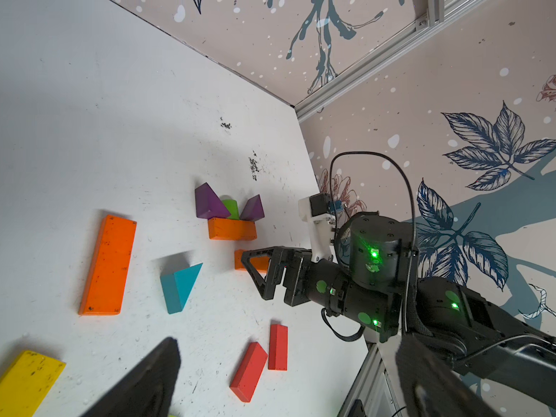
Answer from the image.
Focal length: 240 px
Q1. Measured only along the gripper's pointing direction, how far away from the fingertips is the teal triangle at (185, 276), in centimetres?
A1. 15.2 cm

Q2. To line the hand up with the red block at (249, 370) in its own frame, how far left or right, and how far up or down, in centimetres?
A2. 5.1 cm to the left, 23.9 cm down

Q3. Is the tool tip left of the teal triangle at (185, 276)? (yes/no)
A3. No

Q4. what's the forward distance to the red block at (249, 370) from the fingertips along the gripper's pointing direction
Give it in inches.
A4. 5.4 in

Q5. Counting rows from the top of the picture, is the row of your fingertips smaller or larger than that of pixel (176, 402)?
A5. Smaller

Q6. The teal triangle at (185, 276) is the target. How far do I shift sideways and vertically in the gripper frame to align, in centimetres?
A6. 11.7 cm to the left, 10.0 cm down

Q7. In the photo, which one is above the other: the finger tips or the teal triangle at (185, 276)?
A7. The teal triangle at (185, 276)

